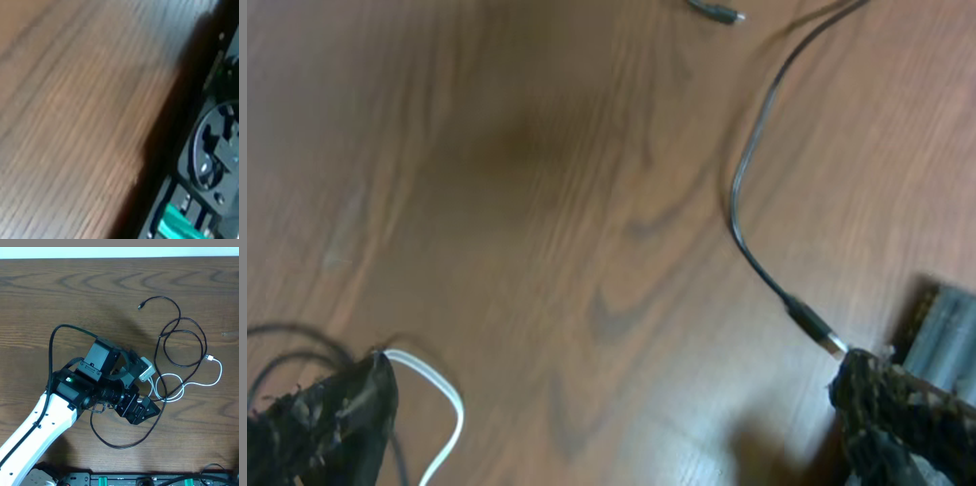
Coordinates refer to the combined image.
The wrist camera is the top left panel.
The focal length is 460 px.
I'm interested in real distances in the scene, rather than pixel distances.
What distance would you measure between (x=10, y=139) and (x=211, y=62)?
226 millimetres

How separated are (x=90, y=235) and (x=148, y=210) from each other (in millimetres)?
47

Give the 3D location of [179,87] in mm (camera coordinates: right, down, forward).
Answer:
(48, -27, 410)

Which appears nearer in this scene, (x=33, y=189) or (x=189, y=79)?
(x=33, y=189)

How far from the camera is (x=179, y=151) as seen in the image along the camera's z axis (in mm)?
365

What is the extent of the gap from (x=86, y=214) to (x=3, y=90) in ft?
0.348

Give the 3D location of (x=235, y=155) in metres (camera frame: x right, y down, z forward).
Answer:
(0.091, 0.029, 0.403)

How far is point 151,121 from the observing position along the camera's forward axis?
38.2cm

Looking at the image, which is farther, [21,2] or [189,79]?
[189,79]

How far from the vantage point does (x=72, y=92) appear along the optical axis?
329mm

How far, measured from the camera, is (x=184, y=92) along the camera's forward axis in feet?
1.358

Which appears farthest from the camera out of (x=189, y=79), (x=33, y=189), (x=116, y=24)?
(x=189, y=79)

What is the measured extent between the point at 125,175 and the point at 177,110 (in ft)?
0.270

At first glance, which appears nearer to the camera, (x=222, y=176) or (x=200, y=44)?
(x=222, y=176)

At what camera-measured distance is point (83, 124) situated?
333mm

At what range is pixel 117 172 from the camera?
351mm

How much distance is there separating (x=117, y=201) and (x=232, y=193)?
0.346 ft

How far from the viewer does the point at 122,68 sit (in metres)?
0.366

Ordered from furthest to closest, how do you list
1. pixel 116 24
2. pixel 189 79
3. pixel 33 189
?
pixel 189 79
pixel 116 24
pixel 33 189

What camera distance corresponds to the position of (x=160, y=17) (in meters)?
0.404

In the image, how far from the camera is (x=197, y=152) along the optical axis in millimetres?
370

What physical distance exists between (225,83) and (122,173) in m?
0.116

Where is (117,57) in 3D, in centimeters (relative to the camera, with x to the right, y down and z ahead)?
(-0.3, -4.9, 36.4)
